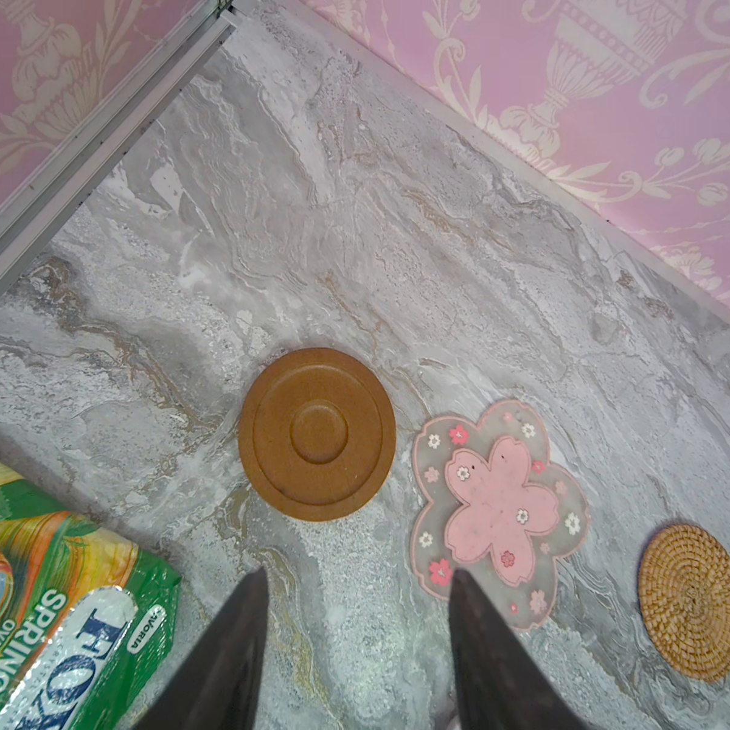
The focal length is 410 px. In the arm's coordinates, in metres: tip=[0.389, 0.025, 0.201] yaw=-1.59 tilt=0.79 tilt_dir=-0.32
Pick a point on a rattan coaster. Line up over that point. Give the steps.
Rattan coaster: pixel (689, 581)
Where the gripper would land: (275, 522)
Gap right in the picture ≈ 0.337 m
Gap up in the picture ≈ -0.051 m
Picture right, in the arm's axes = (cos(yaw), sin(yaw)) = (cos(-1.59), sin(-1.59)) = (-0.019, -1.000)
Picture up, in the arm's axes = (-sin(yaw), cos(yaw)) = (1.000, -0.019)
Move = gap right × picture right + gap up × picture up = 0.337 × (-0.019, -1.000) + (-0.051) × (1.000, -0.019) = (-0.057, -0.336) m
Target = tip + move = (0.389, 0.025) + (-0.057, -0.336) = (0.332, -0.311) m
Length of the move = √((-0.057)² + (-0.336)²) = 0.341 m
Lined up before the move (within 0.02 m)? 0.341 ≥ 0.02, so no
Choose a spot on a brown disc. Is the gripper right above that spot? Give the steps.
Brown disc: pixel (316, 429)
Where the gripper would land: (275, 522)
Gap right in the picture ≈ 0.024 m
Gap up in the picture ≈ 0.056 m
Picture right, in the arm's axes = (cos(yaw), sin(yaw)) = (cos(-1.59), sin(-1.59)) = (-0.019, -1.000)
Picture up, in the arm's axes = (-sin(yaw), cos(yaw)) = (1.000, -0.019)
Move = gap right × picture right + gap up × picture up = 0.024 × (-0.019, -1.000) + 0.056 × (1.000, -0.019) = (0.056, -0.025) m
Target = tip + move = (0.389, 0.025) + (0.056, -0.025) = (0.445, 0.000) m
Length of the move = √(0.056² + (-0.025)²) = 0.061 m
Lined up (within 0.02 m)? 0.061 ≥ 0.02, so no
